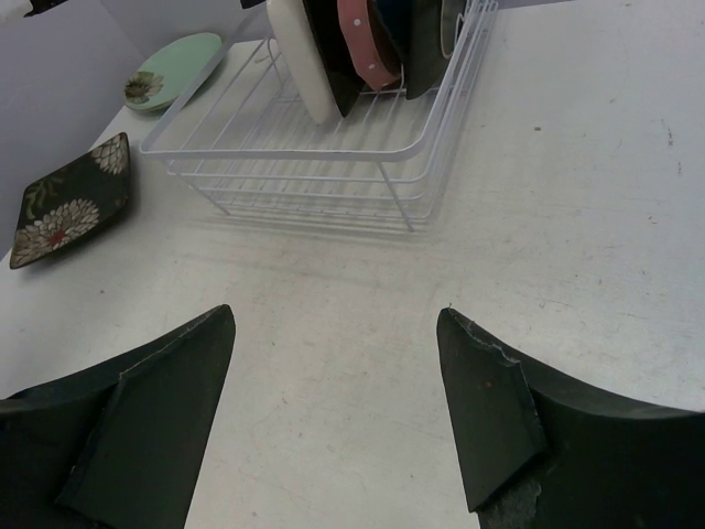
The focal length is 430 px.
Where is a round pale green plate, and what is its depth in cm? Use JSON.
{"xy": [172, 68], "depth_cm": 76.6}
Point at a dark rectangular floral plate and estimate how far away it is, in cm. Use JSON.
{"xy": [82, 195], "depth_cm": 64.2}
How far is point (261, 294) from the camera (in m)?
0.440
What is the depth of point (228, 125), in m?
0.623
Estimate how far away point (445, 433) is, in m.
0.314
